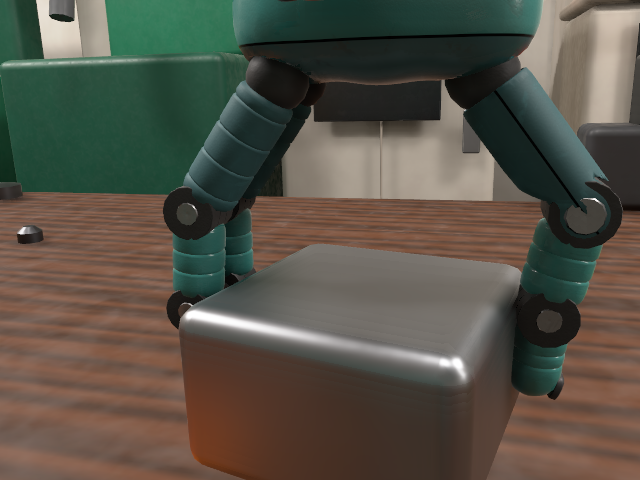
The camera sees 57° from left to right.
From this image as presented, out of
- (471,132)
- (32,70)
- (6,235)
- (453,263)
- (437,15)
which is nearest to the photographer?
(437,15)

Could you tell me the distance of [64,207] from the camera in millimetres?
1381

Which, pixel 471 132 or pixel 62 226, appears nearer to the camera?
pixel 62 226

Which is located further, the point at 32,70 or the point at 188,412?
the point at 32,70

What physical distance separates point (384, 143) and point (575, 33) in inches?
47.76

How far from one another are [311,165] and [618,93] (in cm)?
148.8

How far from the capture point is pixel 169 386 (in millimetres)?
528

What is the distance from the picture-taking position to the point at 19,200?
149.0cm

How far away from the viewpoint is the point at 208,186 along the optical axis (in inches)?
7.13

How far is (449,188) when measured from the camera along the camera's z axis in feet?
9.161

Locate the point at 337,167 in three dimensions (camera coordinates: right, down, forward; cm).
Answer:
(8.7, -35.9, 289.7)

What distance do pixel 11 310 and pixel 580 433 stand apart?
64.9 cm

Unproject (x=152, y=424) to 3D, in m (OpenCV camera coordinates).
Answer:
(-0.134, 0.148, 0.469)

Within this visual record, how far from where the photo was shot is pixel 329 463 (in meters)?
0.157

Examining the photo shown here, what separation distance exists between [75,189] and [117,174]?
0.259 m

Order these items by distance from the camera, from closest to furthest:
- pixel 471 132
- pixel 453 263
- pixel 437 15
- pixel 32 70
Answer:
pixel 437 15 → pixel 453 263 → pixel 471 132 → pixel 32 70

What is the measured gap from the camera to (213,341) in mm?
167

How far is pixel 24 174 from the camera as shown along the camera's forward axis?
2.989m

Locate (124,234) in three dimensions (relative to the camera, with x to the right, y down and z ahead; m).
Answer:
(-0.368, -0.010, 1.102)

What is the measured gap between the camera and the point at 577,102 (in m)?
2.921

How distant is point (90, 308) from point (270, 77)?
0.633 metres

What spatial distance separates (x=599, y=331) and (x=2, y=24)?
13.348 ft
